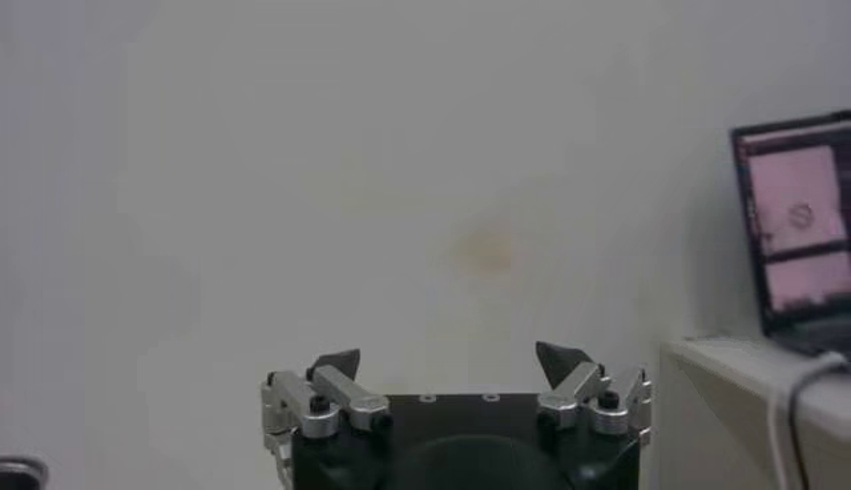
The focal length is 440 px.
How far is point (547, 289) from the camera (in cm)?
59.3
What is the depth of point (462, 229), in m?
0.580
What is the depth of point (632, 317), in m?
0.605
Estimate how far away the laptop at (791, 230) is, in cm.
52.3
